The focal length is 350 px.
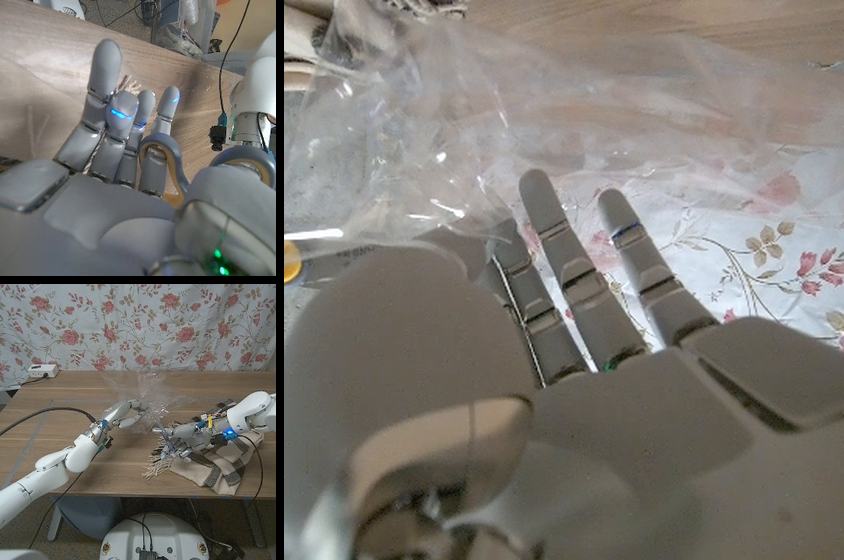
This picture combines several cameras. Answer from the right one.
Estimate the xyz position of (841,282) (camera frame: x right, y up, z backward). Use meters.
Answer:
(0.352, -0.004, -0.497)

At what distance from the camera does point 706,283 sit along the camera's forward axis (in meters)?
0.591

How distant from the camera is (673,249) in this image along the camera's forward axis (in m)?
0.617

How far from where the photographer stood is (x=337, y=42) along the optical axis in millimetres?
199

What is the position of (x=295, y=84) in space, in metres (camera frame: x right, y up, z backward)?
(-0.309, 0.206, -0.365)

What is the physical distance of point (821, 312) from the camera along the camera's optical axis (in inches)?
20.06

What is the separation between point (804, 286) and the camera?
51.9 centimetres

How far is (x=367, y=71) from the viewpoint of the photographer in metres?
0.208

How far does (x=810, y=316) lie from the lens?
51.6 centimetres

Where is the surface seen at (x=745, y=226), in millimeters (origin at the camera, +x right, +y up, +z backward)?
(264, 73, -557)

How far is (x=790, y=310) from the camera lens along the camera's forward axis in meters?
0.529

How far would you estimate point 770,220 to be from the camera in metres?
0.541
